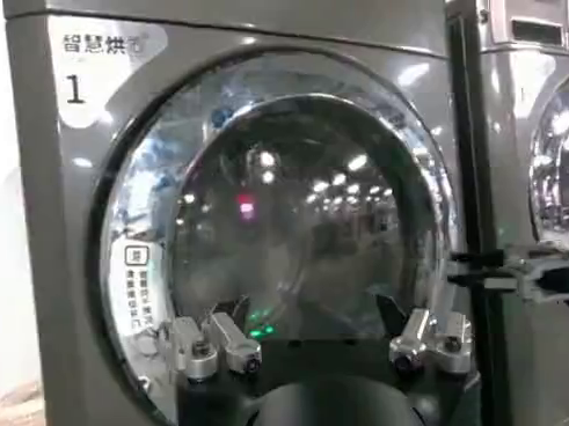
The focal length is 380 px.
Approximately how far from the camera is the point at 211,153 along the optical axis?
49.1 cm

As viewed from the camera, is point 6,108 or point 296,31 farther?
point 6,108

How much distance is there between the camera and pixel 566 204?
0.770 metres

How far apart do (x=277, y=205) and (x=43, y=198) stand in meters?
0.286

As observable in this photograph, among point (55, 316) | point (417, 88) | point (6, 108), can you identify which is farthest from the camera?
point (6, 108)

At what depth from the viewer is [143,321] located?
43.8 cm

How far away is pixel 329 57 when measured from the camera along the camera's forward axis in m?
0.560

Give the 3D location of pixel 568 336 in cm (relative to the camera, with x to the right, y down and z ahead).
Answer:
(55.4, 24.1, 72.2)

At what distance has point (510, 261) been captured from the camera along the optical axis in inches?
16.75

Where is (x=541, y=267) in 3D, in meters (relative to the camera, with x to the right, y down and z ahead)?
(0.262, 0.056, 0.377)

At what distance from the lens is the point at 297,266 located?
56.3cm

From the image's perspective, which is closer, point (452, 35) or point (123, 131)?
point (123, 131)

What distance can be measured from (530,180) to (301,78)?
1.645 feet

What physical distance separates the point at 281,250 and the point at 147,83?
0.912ft

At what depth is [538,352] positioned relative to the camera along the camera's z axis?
2.312ft

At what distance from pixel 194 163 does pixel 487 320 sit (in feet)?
2.016

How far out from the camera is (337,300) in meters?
0.577
